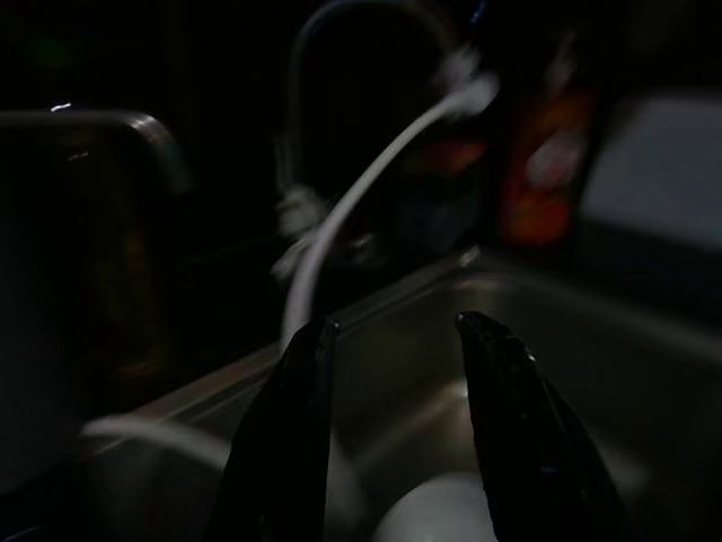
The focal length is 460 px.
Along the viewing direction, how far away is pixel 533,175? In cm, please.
It's 61.7 cm away.
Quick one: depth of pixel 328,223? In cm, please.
Depth: 37.2 cm.
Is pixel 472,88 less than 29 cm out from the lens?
nope
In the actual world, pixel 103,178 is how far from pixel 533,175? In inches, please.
About 20.1 in.
